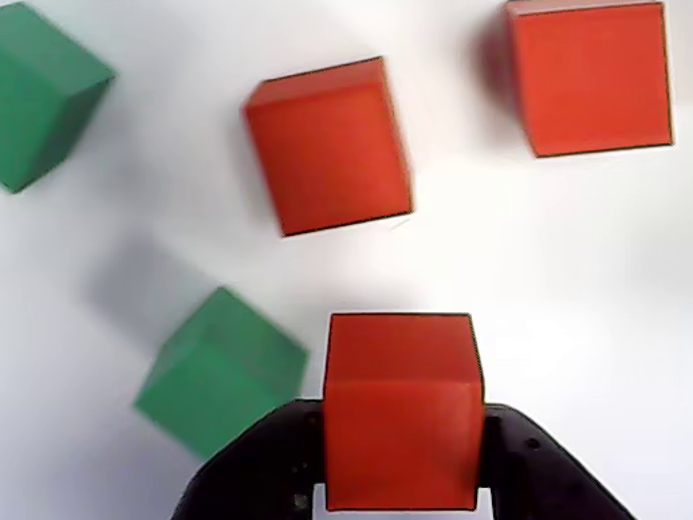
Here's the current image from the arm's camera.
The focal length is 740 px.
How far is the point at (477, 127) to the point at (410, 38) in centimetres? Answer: 1.8
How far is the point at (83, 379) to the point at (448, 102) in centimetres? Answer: 9.7
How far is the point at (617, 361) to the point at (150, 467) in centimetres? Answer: 10.4
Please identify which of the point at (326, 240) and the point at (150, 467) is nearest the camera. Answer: point at (326, 240)
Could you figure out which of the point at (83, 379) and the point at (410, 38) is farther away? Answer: point at (83, 379)
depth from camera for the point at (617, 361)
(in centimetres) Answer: 12.9
